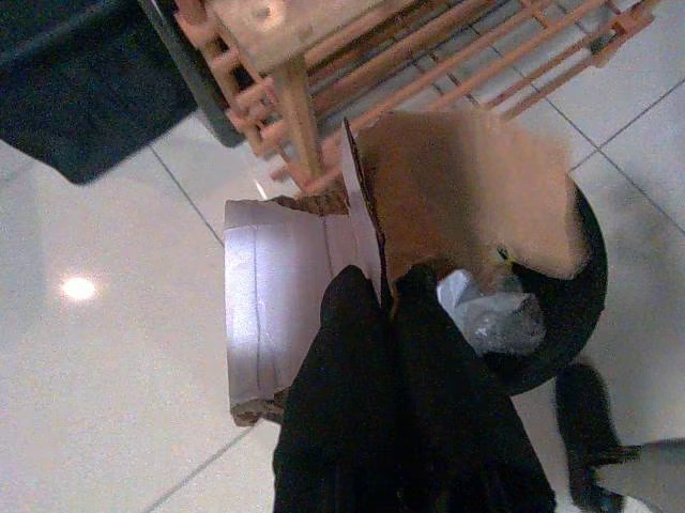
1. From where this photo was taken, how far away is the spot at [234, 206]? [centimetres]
14.3 cm
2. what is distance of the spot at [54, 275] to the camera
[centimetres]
66.3 cm
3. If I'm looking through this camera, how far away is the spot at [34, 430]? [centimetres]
61.5 cm
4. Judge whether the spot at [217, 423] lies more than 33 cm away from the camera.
yes
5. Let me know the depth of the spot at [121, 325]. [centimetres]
64.4 cm
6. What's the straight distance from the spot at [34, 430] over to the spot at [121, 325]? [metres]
0.181 m
